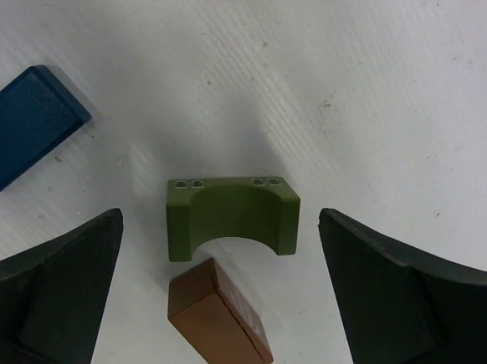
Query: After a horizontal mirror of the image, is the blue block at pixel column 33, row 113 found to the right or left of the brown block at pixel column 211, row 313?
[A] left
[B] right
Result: B
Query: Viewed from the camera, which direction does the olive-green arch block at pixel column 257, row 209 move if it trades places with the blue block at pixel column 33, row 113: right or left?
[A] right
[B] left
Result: B
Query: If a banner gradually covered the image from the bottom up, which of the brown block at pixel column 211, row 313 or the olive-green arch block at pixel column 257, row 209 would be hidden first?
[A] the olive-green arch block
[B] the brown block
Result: B
